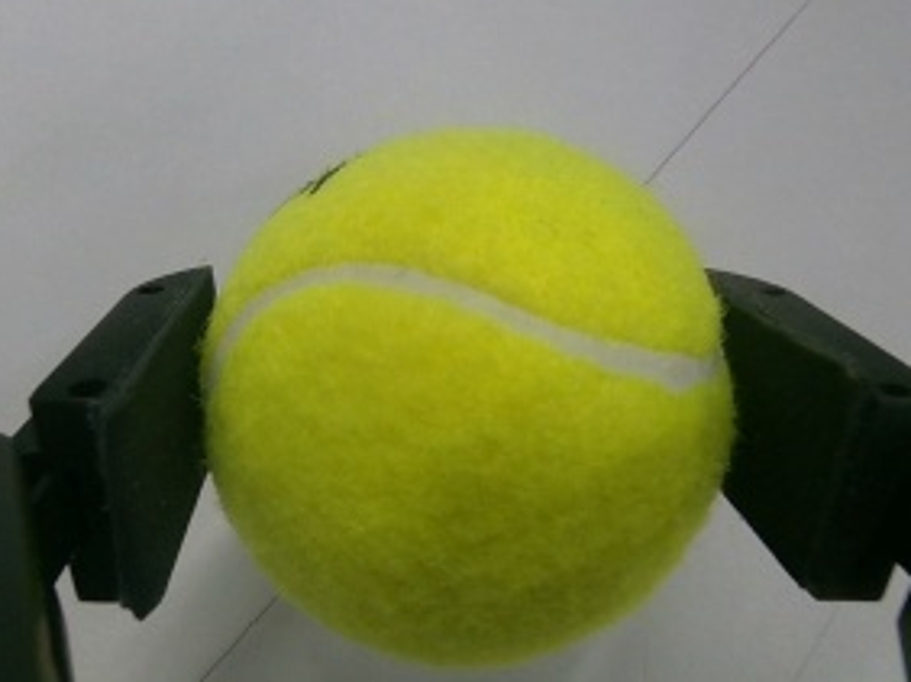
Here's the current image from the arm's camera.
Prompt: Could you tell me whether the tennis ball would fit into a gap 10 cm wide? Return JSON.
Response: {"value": true}

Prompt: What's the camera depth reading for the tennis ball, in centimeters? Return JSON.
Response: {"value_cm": 7.4}

